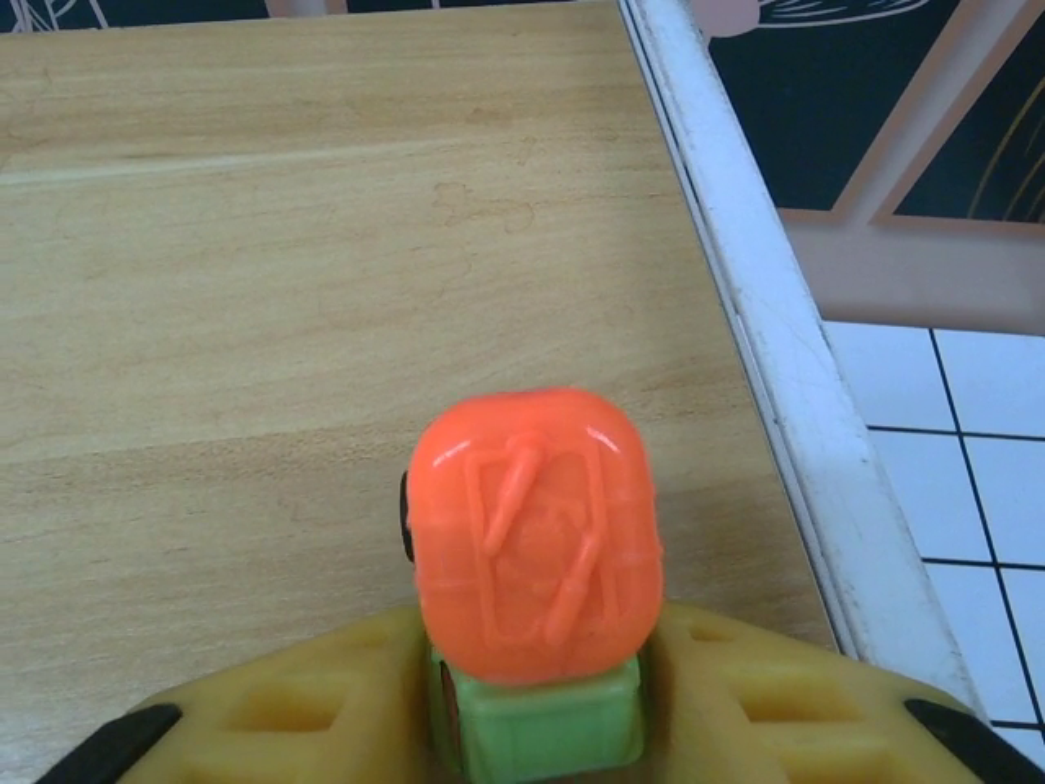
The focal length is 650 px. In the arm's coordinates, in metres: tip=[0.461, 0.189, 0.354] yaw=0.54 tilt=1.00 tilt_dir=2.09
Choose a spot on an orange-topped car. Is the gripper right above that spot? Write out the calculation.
Orange-topped car: pixel (531, 498)
Spot straight below the gripper: (536, 636)
Error right in the picture ≈ -0.001 m
Error up in the picture ≈ 0.008 m
Picture right, in the arm's axes = (cos(yaw), sin(yaw)) = (cos(0.54), sin(0.54)) = (0.858, 0.514)
Picture up, in the arm's axes = (-sin(yaw), cos(yaw)) = (-0.514, 0.858)
Move = error right × picture right + error up × picture up = -0.001 × (0.858, 0.514) + 0.008 × (-0.514, 0.858) = (-0.005, 0.006) m
New position = tip + move = (0.461, 0.189) + (-0.005, 0.006) = (0.456, 0.195) m
Length of the move = √((-0.005)² + 0.006²) = 0.008 m
Lined up (within 0.02 m)? 0.008 < 0.02, so yes
